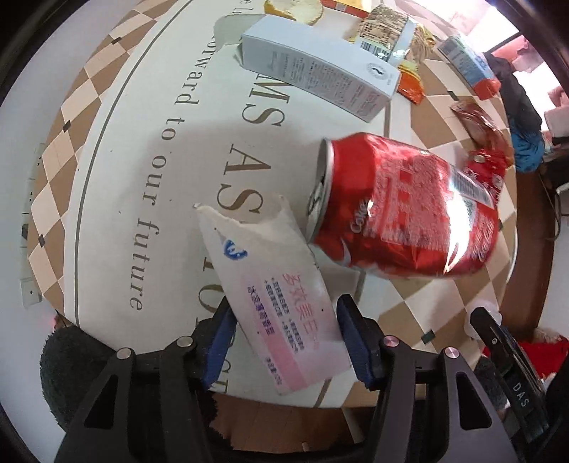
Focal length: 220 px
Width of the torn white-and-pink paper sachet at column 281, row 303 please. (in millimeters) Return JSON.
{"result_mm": 49}
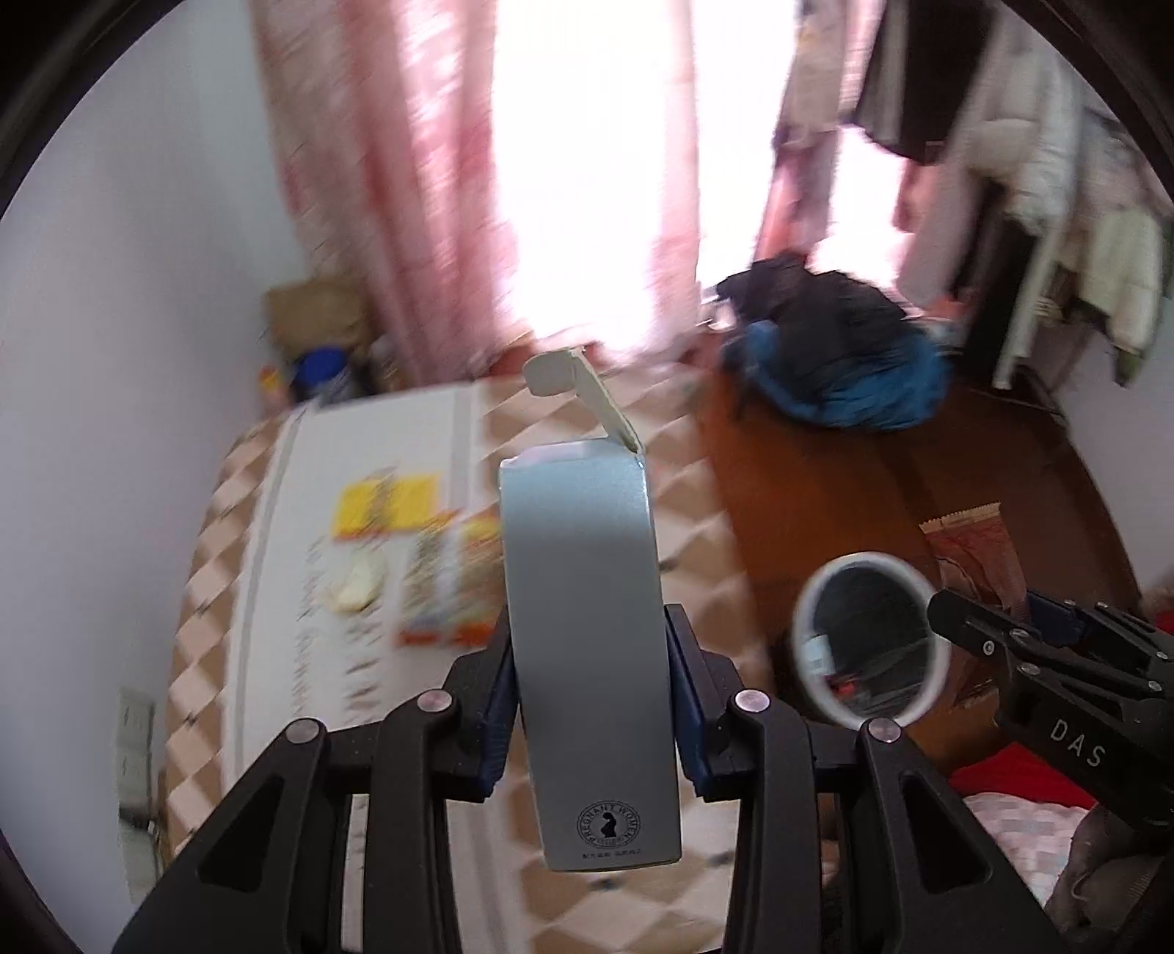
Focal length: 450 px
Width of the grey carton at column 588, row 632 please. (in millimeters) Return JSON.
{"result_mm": 33}
